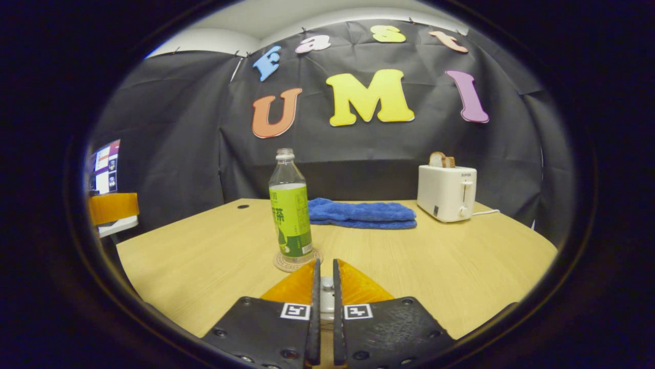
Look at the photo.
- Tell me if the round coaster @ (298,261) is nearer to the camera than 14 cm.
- No
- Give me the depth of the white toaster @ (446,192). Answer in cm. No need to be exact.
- 35 cm
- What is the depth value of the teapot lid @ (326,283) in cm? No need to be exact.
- 10 cm
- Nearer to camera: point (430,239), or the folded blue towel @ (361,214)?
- Point (430,239)
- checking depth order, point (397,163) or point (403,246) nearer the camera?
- Point (403,246)
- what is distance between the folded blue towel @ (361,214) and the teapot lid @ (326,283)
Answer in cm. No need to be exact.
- 35 cm
